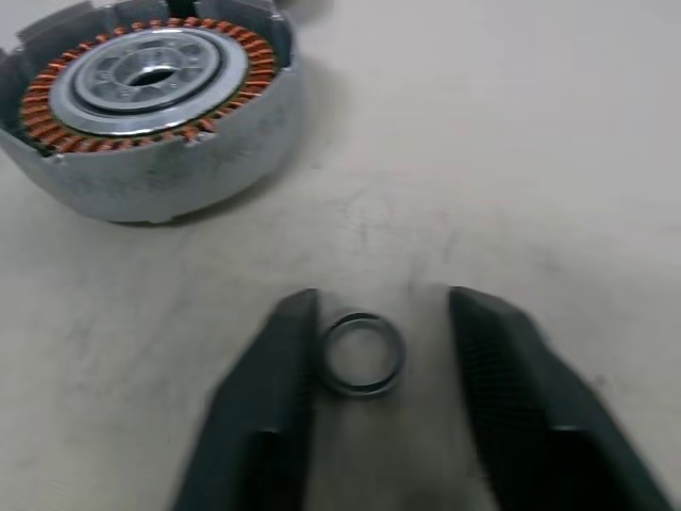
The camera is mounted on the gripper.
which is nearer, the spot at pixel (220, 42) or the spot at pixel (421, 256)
The spot at pixel (421, 256).
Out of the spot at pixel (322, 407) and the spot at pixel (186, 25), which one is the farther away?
The spot at pixel (186, 25).
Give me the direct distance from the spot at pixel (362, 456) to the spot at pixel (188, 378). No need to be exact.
4 cm.
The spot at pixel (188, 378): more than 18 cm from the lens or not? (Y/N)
N.
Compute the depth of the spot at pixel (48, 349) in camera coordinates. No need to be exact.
10 cm.
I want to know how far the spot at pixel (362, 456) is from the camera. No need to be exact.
9 cm.
